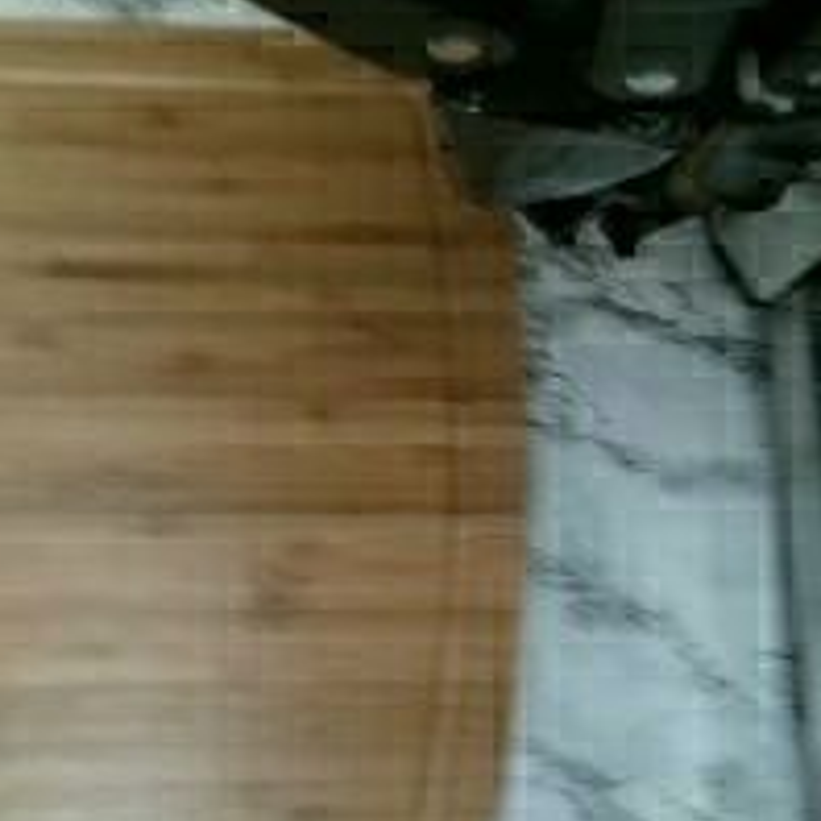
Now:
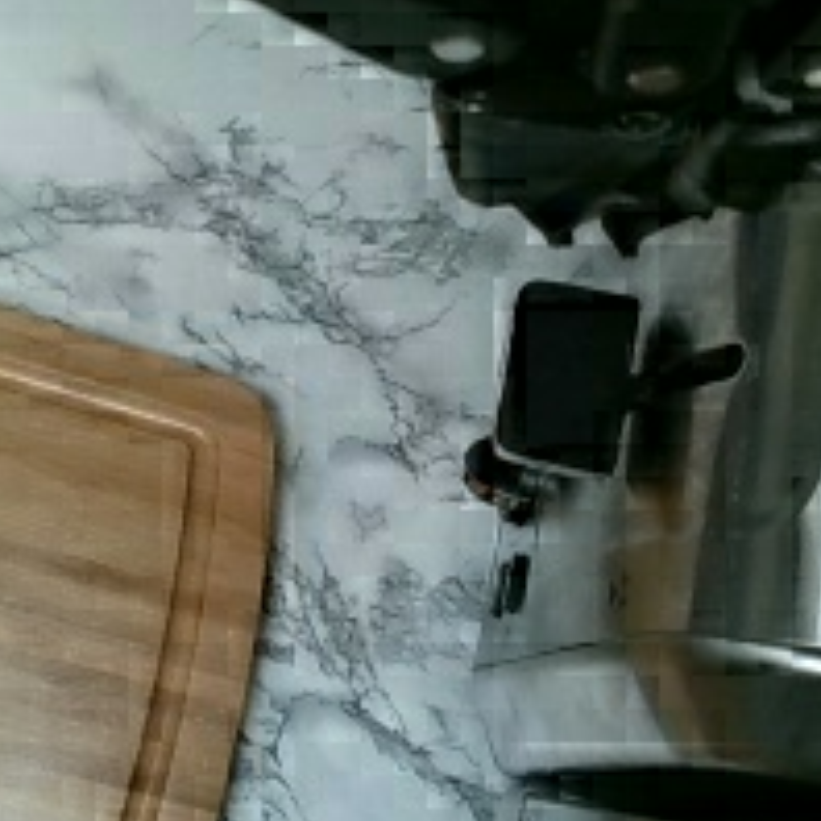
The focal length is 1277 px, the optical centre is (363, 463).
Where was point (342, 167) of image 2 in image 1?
out of view
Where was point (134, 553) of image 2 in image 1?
[389, 208]
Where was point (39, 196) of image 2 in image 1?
out of view
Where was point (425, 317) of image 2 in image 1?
out of view
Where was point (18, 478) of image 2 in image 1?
[272, 170]
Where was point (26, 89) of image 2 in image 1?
out of view
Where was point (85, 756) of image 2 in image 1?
[404, 384]
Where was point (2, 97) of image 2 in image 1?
out of view
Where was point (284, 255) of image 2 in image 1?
out of view
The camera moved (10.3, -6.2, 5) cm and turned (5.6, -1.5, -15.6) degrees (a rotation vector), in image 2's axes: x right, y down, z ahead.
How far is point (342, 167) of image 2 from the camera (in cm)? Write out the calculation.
In image 1: out of view, so can't triangulate
Depth by eye ≈ 42.8 cm
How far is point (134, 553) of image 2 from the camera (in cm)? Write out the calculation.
In image 1: (389, 208)
Lens distortion: small
Without the rotation = (389, 208) rotated by (-5.6, 1.5, 15.6) degrees = (472, 354)
Shift in x = 472 - 134 = 338 px
Pixels from centre = 472 - 363 = 109 px
Depth = (focal length × move right - pixels from centre × move ahead) / shift = (1277 × 10.3 - 109 × 5) / 338 = (13153.1 - 545) / 338 = 12608.1 / 338 = 37.3 cm
